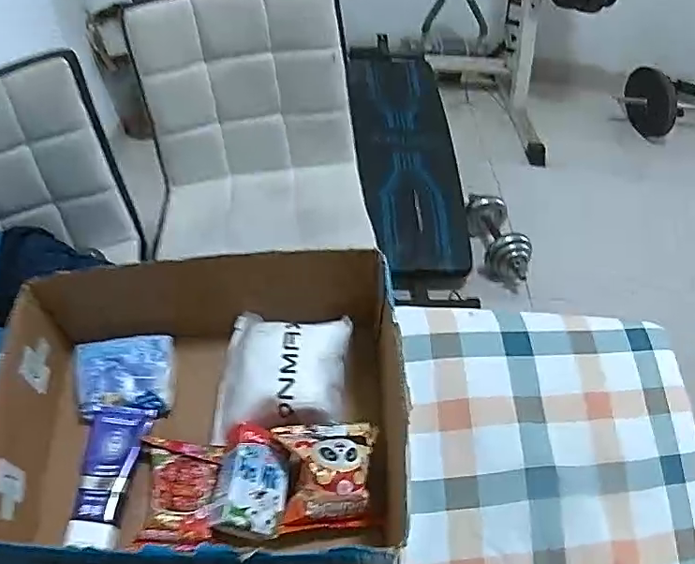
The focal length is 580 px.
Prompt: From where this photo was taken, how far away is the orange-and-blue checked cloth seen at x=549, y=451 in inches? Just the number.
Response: 20.0

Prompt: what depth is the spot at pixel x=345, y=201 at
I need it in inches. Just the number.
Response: 44.9

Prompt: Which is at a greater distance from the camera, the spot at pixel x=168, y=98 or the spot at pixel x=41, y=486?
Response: spot at pixel x=168, y=98

